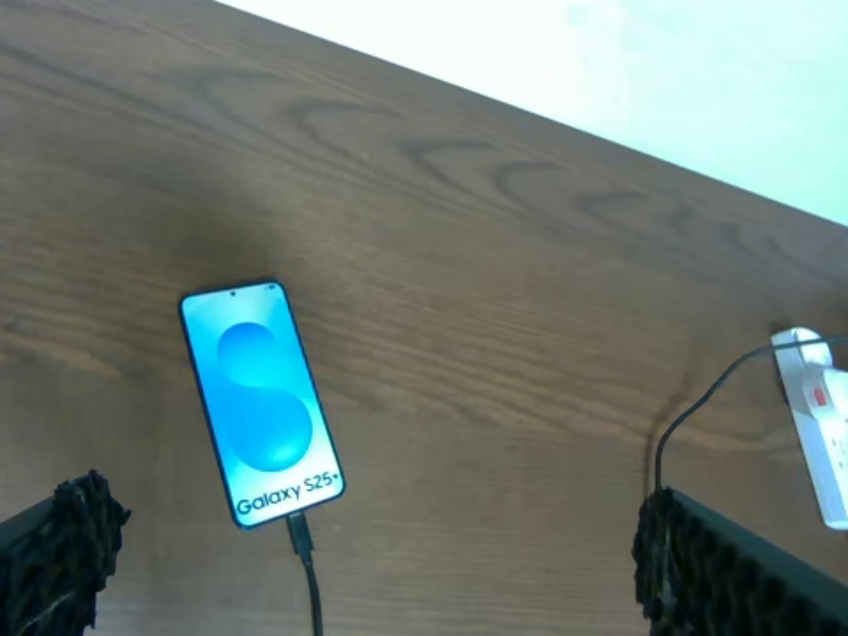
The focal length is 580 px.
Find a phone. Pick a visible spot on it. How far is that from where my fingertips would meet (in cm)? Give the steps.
Where the fingertips would meet: pixel (372, 521), depth ≈ 9.5 cm
Phone: pixel (272, 440), depth ≈ 36.8 cm
Ahead = object depth − fingertip depth = 36.8 − 9.5 = 27.3 cm
Right of the fingertips ≈ -6.6 cm
Down from the fingertips ≈ 4.5 cm
Total distance = √(ahead² + right² + down²) = √(27.3² + (-6.6)² + 4.5²) = 28.4 cm
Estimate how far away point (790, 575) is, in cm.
6.8
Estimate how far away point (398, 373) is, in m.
0.434
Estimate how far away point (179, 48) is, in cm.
46.7
